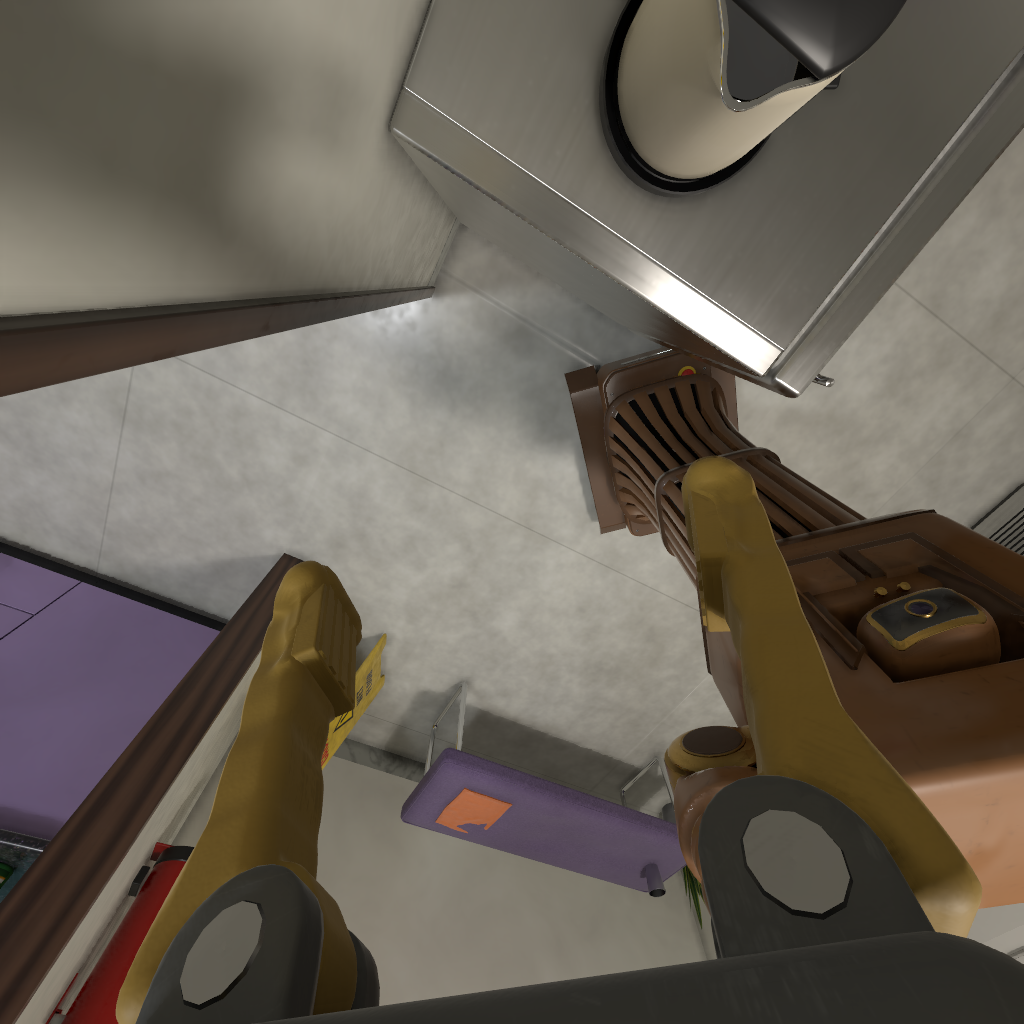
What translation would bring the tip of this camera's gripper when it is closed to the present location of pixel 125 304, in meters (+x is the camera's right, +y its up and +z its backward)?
(-0.208, 0.123, -0.110)

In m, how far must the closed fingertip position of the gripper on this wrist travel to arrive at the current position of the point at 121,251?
0.257

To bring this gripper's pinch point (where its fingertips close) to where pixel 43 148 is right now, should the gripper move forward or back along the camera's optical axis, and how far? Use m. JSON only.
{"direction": "forward", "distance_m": 0.036}

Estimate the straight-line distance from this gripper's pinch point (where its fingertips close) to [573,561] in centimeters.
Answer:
160.8

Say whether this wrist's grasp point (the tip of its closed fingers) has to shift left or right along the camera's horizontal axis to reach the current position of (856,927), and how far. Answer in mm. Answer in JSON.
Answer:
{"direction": "right", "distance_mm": 31}

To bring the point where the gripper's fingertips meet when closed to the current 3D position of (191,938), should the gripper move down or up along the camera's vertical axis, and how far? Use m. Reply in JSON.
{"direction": "down", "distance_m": 0.040}

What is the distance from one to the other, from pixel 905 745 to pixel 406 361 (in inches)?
53.52

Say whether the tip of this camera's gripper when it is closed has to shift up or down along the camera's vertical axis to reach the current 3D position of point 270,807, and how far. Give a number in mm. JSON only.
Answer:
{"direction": "down", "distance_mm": 36}

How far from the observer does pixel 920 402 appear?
1457 mm

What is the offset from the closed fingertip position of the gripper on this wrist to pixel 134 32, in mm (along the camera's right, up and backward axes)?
(-151, 205, -48)

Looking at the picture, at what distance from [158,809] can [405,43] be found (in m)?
1.444

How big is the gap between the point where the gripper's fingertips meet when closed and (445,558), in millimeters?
1595

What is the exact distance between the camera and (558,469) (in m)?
1.546

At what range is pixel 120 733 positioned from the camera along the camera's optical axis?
1309 mm

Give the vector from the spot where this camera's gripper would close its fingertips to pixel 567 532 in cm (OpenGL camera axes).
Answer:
(20.4, -6.3, -152.3)

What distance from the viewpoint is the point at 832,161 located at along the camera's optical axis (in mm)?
479

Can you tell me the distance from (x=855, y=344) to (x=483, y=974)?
2.531 m

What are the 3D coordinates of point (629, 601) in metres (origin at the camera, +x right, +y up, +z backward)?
(0.468, -0.356, -1.806)

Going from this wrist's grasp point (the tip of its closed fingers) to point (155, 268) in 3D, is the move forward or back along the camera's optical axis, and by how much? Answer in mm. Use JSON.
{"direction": "forward", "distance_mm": 118}

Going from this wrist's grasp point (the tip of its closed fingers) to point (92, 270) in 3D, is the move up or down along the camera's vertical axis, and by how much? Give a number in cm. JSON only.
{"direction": "up", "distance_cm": 12.6}
